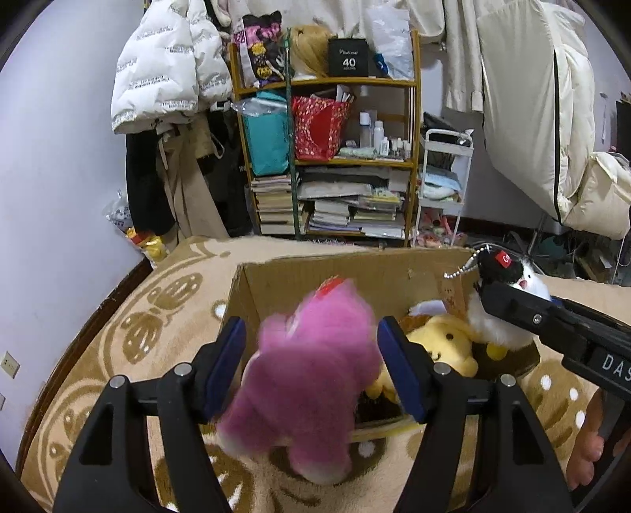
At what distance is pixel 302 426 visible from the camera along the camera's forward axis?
0.073m

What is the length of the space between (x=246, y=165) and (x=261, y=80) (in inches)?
14.30

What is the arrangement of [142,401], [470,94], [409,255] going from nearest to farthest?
1. [142,401]
2. [409,255]
3. [470,94]

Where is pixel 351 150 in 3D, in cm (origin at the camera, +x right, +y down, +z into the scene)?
(15.9, -42.1, 88.4)

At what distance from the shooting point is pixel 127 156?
683mm

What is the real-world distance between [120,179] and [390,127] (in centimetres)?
125.1

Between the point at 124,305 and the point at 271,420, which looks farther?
the point at 124,305

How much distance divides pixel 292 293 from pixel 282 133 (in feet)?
2.437

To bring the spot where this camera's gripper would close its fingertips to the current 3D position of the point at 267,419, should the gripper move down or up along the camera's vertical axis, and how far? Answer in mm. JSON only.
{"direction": "down", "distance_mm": 24}

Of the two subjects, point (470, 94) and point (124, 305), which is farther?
point (470, 94)

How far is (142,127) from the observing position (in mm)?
554

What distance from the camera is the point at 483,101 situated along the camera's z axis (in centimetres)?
63.0

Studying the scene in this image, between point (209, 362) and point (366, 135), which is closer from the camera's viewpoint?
point (209, 362)

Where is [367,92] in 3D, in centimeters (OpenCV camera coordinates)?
(25.7, -76.1, 91.1)

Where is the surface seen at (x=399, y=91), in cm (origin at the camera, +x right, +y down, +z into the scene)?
(39.7, -75.1, 86.2)

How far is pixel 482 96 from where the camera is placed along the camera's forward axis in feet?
2.017

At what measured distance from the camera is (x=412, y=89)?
69.0cm

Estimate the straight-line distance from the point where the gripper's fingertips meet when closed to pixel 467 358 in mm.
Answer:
129

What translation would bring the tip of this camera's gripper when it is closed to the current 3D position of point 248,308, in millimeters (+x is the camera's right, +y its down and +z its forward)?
(-60, 14, 94)

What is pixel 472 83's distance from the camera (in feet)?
1.991

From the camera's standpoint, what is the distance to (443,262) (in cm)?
22.6

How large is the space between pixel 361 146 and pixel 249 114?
18.07 inches

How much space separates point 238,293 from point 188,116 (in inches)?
34.80

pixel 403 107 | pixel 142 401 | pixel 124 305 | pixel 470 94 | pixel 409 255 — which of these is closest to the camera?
pixel 142 401

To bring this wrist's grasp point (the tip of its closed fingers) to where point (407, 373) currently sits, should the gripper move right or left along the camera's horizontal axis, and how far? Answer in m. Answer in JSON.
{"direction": "right", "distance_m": 0.036}

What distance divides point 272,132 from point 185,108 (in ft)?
1.098

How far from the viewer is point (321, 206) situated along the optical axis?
3.338ft
